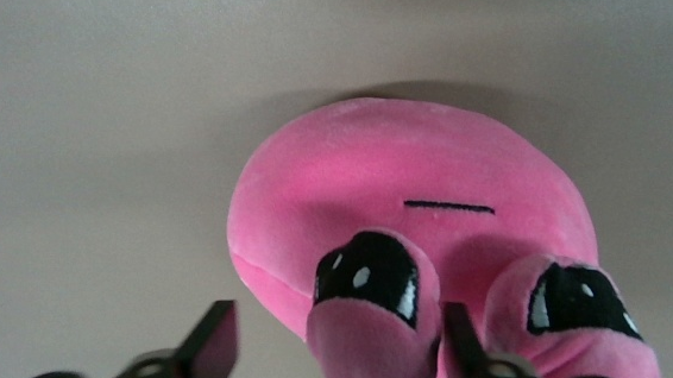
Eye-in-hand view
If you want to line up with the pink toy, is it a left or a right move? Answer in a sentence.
In the photo, the pink toy is found to the right of the gripper.
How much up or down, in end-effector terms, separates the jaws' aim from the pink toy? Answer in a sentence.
The up/down offset of the pink toy from the tool axis, in the gripper's frame, is 4.4 cm up.
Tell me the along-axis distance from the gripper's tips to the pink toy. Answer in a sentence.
The along-axis distance from the fingertips to the pink toy works out to 1.1 cm.
